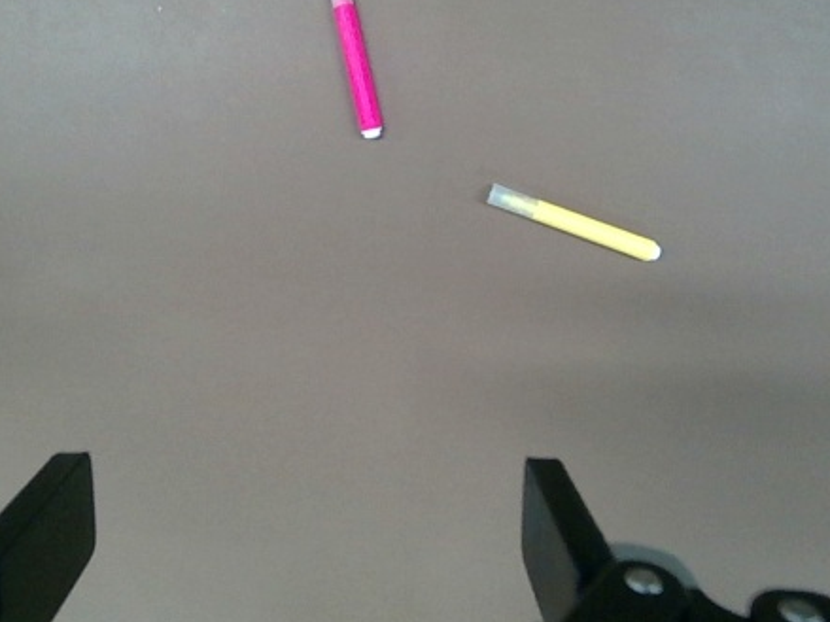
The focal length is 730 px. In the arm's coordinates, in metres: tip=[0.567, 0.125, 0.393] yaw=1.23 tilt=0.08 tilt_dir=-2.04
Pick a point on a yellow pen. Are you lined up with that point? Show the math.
Yellow pen: pixel (509, 201)
Where the gripper would land: (388, 232)
Error right in the picture ≈ 0.089 m
Error up in the picture ≈ 0.024 m
Picture right, in the arm's axes = (cos(yaw), sin(yaw)) = (cos(1.23), sin(1.23)) = (0.334, 0.942)
Picture up, in the arm's axes = (-sin(yaw), cos(yaw)) = (-0.942, 0.334)
Move = error right * picture right + error up * picture up = 0.089 * (0.334, 0.942) + 0.024 * (-0.942, 0.334) = (0.007, 0.092) m
New position = tip + move = (0.567, 0.125) + (0.007, 0.092) = (0.574, 0.217) m
Length of the move = sqrt(0.007^2 + 0.092^2) = 0.092 m
Lined up (within 0.02 m)? 0.092 >= 0.02, so no
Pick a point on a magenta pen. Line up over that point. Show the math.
Magenta pen: pixel (367, 106)
Where the gripper would land: (388, 232)
Error right in the picture ≈ -0.014 m
Error up in the picture ≈ 0.095 m
Picture right, in the arm's axes = (cos(yaw), sin(yaw)) = (cos(1.23), sin(1.23)) = (0.334, 0.942)
Picture up, in the arm's axes = (-sin(yaw), cos(yaw)) = (-0.942, 0.334)
Move = error right * picture right + error up * picture up = -0.014 * (0.334, 0.942) + 0.095 * (-0.942, 0.334) = (-0.094, 0.019) m
New position = tip + move = (0.567, 0.125) + (-0.094, 0.019) = (0.473, 0.144) m
Length of the move = sqrt((-0.094)^2 + 0.019^2) = 0.096 m
Lined up to begin with (within 0.02 m)? 0.096 >= 0.02, so no
